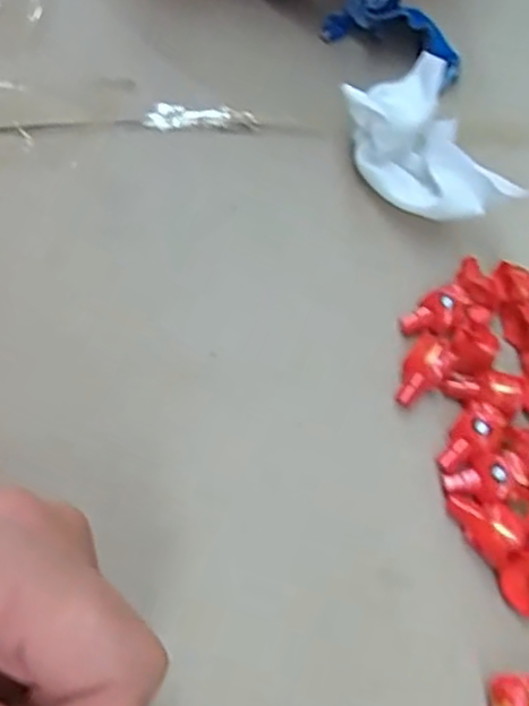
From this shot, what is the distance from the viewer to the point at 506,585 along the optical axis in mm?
222

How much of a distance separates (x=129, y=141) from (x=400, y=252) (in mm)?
127

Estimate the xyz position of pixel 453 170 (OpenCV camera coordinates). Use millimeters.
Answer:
(72, -70, 275)

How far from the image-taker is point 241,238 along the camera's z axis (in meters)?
0.294

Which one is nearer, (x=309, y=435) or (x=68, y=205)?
(x=309, y=435)

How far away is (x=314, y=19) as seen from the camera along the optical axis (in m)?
0.361

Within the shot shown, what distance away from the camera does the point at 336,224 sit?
29.4 centimetres

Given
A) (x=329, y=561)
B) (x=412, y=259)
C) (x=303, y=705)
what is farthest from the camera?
(x=412, y=259)

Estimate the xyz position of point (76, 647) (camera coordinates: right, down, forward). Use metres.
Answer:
(-0.038, 0.060, 0.155)

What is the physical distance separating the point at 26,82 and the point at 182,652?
253 mm

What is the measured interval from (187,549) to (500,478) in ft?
0.324

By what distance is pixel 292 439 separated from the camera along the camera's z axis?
249mm

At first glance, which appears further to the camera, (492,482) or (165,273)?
(165,273)

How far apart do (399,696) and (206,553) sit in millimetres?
67

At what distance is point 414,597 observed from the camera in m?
0.224

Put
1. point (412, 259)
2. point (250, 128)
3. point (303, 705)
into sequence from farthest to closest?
point (250, 128)
point (412, 259)
point (303, 705)

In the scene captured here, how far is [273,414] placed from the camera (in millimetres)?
253

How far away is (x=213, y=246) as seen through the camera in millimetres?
293

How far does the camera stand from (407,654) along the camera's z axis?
0.216 metres

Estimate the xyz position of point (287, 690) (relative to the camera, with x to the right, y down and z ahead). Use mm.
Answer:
(6, 93, 208)

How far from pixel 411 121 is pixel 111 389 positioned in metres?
0.153

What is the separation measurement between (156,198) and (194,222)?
2.0cm
